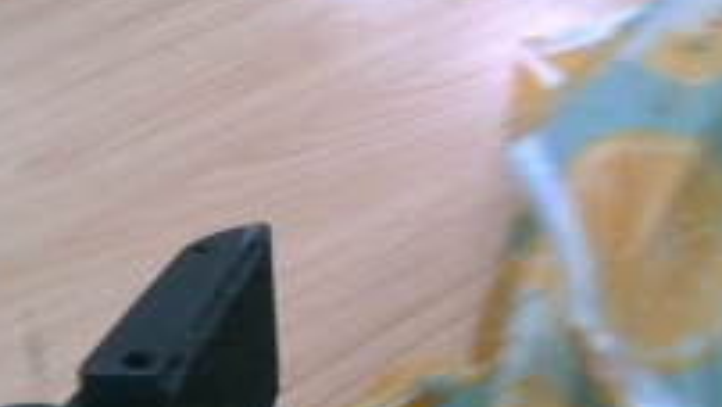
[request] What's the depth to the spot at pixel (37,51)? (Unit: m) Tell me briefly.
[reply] I'd estimate 0.380 m.
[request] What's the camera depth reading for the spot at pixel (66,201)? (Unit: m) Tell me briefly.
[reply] It's 0.295 m away.
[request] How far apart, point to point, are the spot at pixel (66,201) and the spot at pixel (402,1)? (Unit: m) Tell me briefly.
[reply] ~0.166 m
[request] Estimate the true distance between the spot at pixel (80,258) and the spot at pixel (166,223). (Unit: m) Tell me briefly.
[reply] It comes to 0.031 m.
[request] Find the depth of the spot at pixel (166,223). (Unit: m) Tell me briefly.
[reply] The depth is 0.276 m.
